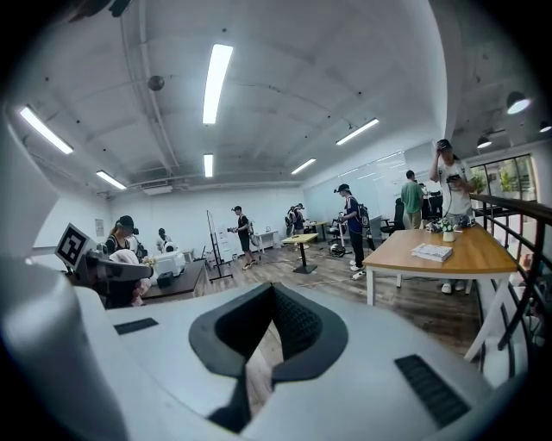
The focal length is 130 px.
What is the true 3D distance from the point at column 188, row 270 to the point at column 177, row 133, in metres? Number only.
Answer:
3.158
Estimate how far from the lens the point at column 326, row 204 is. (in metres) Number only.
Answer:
5.076
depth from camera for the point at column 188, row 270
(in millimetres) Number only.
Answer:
1439
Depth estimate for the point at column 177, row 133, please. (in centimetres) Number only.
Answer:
237.6
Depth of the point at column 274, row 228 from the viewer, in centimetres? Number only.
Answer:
559.7
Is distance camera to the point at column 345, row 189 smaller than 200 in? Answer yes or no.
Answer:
Yes
